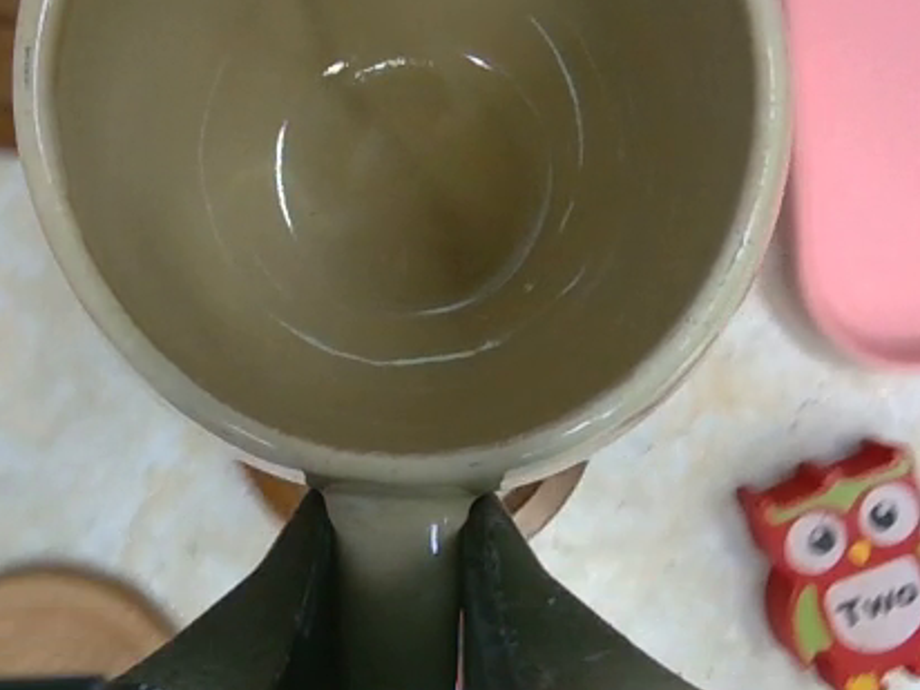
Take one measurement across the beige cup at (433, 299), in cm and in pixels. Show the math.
Physical span ≈ 7.2 cm
Endpoints: (83, 299), (738, 299)
Apparent span = 738 − 83 = 655 px
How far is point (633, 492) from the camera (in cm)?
29.6
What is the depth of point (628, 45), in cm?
12.5
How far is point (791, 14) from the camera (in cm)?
28.4
